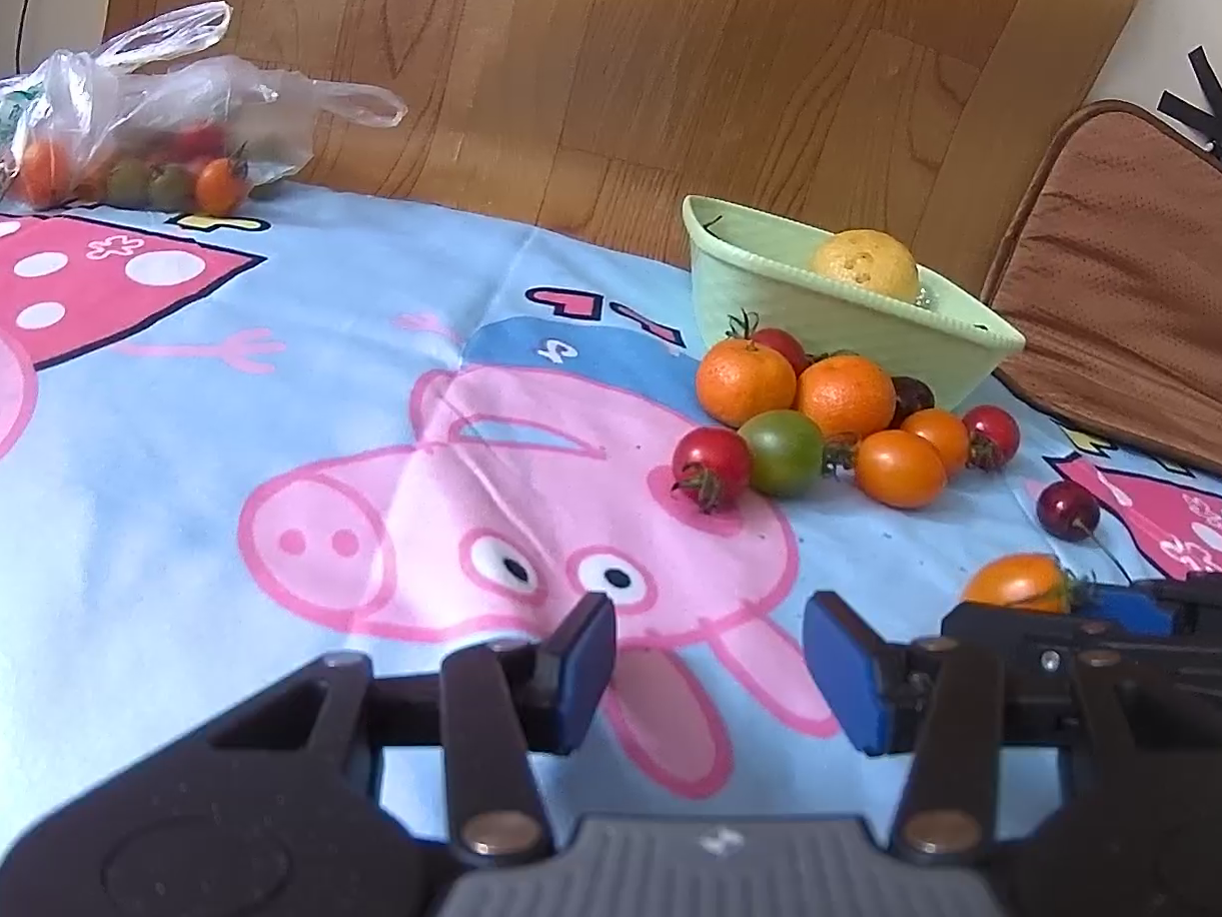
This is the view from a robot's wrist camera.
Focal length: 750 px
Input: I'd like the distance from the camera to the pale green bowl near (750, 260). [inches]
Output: ~11.9 in.
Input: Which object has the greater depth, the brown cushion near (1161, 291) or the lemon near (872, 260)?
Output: The brown cushion.
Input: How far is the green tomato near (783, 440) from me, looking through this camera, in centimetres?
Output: ~24.2 cm.
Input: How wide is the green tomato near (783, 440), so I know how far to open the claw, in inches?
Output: ~1.0 in.
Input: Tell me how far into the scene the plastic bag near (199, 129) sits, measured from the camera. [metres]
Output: ~0.304 m.
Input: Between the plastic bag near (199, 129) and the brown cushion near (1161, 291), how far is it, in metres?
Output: ~0.690 m.
